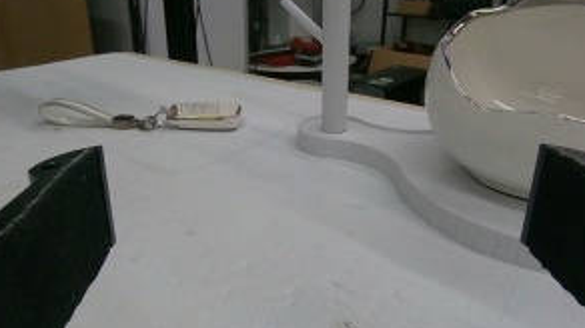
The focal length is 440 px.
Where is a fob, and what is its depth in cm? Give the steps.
Position in the image: (189, 115)
Edge pixels: (167, 116), (239, 116)
Size in the image = 239 - 167 = 72 px
True size ≈ 6.5 cm
Distance from the camera = focal length * true size / size in the image = 440 * 6.5 / 72 = 39.7 cm
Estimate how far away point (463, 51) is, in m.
0.268
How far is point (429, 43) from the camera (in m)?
2.983
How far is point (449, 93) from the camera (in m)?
0.231
